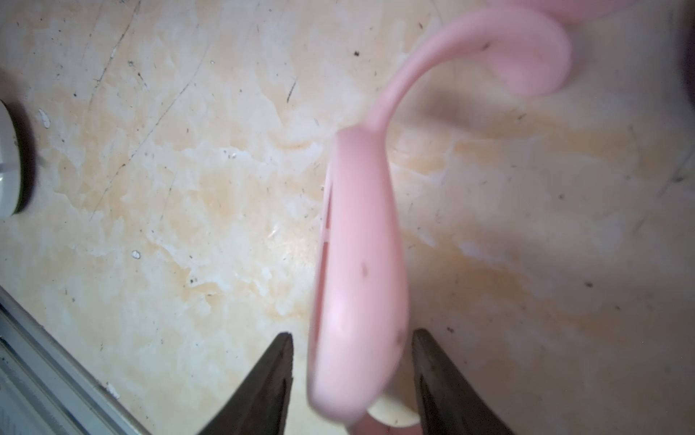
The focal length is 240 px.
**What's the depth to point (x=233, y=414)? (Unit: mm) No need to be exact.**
61 mm from the camera.

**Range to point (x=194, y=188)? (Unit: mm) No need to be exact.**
I'd say 133 mm.

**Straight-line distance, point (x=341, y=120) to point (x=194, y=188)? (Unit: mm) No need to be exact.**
Best guess: 90 mm.

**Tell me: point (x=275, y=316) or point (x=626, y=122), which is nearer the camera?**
Point (x=626, y=122), it seems.

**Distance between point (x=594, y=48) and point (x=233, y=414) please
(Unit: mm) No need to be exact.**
About 141 mm.

